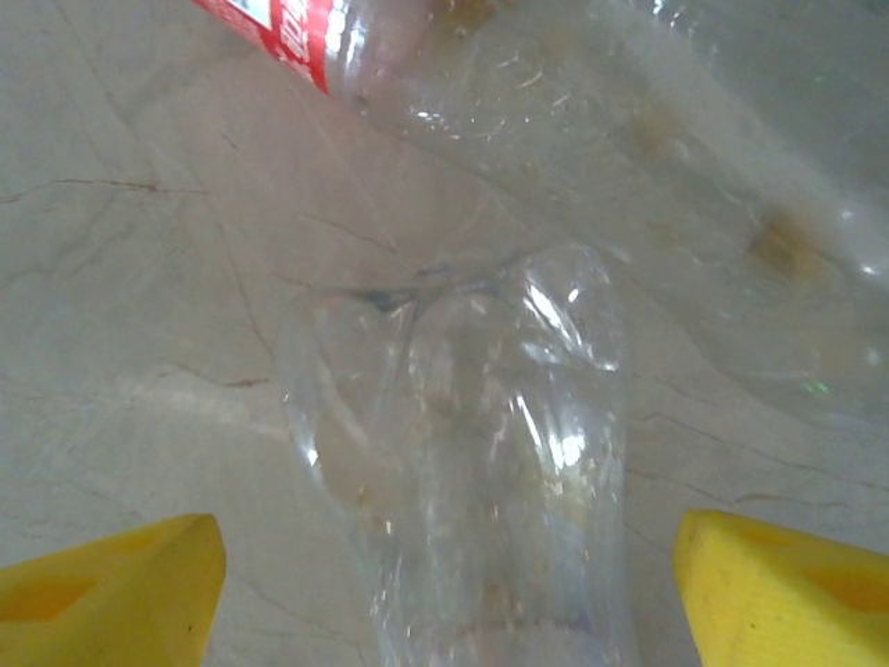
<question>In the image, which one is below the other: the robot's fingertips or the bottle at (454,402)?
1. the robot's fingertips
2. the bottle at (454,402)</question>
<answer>1. the robot's fingertips</answer>
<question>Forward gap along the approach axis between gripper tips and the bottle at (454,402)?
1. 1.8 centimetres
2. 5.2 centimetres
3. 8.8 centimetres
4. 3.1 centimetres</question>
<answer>2. 5.2 centimetres</answer>
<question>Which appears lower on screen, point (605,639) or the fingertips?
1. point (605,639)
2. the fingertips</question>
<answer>1. point (605,639)</answer>
